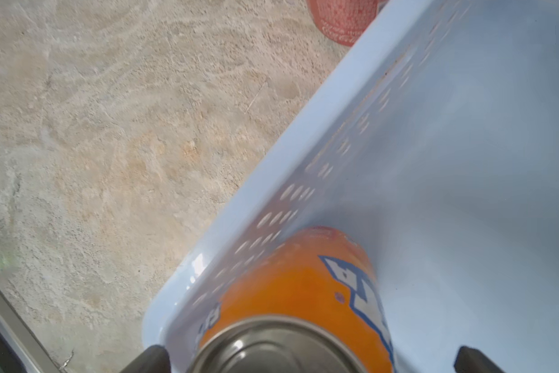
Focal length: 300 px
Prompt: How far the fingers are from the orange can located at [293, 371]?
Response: Around 0.020 metres to the orange can located at [293, 371].

